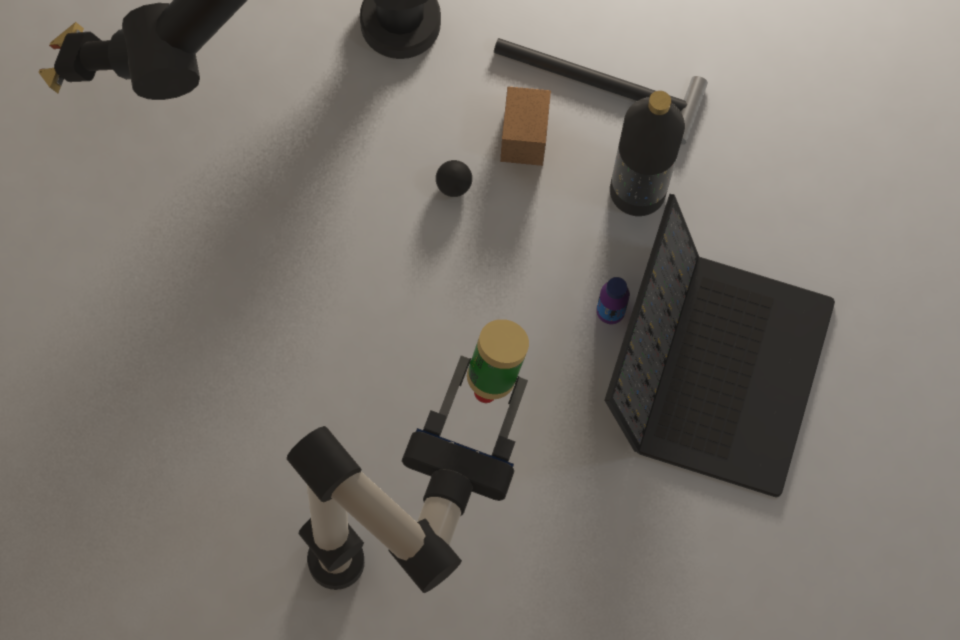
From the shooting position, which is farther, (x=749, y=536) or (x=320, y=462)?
(x=749, y=536)

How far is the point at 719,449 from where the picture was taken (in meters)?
2.787

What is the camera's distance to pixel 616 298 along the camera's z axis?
109.33 inches

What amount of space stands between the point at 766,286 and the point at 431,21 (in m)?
0.669

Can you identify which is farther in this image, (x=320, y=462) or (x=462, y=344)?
(x=462, y=344)

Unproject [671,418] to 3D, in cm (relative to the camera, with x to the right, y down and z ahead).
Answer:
(28.2, 14.5, 280.2)

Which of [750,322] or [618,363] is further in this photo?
[750,322]

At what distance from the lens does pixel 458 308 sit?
2.866 metres

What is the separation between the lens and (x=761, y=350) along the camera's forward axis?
2.841 metres

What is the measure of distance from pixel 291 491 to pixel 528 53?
0.785 meters

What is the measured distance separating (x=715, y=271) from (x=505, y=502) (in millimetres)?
480

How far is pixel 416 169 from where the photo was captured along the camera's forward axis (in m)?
2.942

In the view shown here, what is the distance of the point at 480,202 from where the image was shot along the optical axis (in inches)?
115.17

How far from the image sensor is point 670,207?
271.2cm

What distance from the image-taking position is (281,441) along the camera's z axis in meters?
2.790

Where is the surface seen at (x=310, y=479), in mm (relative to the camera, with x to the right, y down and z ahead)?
(-199, 188, 2239)

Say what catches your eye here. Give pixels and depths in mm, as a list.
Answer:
- laptop (716, 364): 2831 mm

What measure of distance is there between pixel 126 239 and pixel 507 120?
606 mm
